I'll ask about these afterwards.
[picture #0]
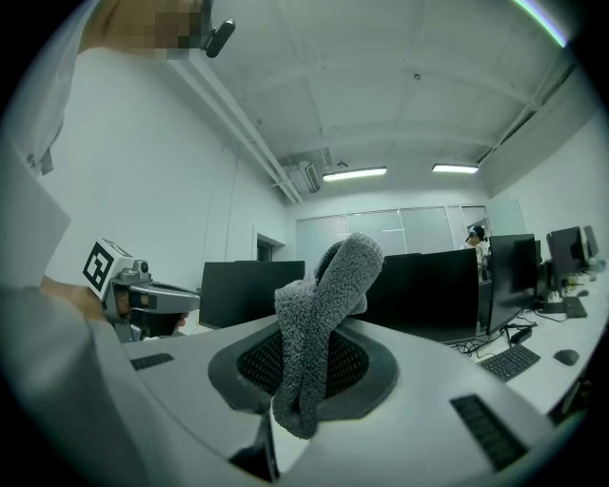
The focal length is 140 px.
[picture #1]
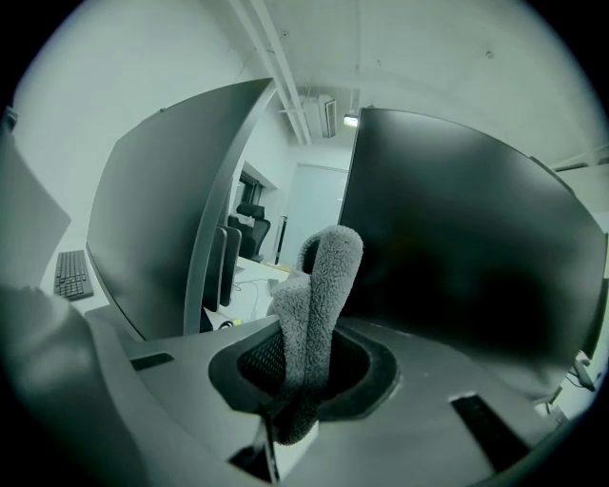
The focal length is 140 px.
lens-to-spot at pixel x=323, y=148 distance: 8.4 ft.
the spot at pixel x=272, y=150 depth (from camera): 7.1 ft.
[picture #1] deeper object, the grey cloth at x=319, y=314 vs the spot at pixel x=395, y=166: The spot at pixel x=395, y=166.
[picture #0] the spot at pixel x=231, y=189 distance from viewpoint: 5.8 ft.
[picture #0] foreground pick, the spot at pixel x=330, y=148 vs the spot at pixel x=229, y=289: The spot at pixel x=229, y=289.
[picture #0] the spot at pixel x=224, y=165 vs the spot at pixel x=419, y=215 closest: The spot at pixel x=224, y=165.
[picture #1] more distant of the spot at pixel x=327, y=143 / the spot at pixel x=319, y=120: The spot at pixel x=327, y=143.
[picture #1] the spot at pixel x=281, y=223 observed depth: 8.1 ft.
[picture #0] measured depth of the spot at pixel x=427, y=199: 8.6 ft.
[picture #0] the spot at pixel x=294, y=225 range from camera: 11.2 ft.
